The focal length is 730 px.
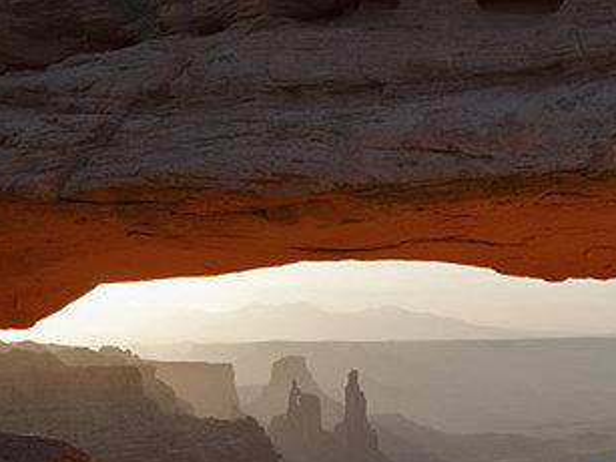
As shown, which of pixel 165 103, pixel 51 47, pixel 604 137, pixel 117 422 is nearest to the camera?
pixel 604 137

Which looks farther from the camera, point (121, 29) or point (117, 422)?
point (117, 422)

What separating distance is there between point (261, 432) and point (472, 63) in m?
34.0

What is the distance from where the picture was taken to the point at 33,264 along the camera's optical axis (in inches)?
647

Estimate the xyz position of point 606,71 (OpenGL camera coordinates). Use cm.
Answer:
(488, 261, -1152)

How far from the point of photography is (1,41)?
51.2 feet

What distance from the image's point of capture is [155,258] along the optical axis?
52.7ft

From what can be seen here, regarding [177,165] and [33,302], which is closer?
[177,165]

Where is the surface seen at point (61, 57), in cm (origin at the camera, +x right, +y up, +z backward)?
(-500, 356, -1572)

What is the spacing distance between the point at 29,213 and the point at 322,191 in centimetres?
541

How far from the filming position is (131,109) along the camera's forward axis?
530 inches

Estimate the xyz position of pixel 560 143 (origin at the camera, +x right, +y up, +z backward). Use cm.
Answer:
(393, 136, -1103)

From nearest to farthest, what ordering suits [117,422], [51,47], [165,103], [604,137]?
[604,137] < [165,103] < [51,47] < [117,422]

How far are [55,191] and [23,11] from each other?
16.4 feet

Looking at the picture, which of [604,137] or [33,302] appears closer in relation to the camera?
[604,137]

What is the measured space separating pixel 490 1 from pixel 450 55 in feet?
6.20

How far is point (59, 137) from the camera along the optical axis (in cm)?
1335

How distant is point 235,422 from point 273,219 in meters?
30.9

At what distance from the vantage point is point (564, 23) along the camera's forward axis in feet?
39.3

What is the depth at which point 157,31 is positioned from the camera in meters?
14.6

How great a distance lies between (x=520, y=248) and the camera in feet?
48.2

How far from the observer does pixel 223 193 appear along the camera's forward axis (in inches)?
490

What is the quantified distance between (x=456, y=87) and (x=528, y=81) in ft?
3.94
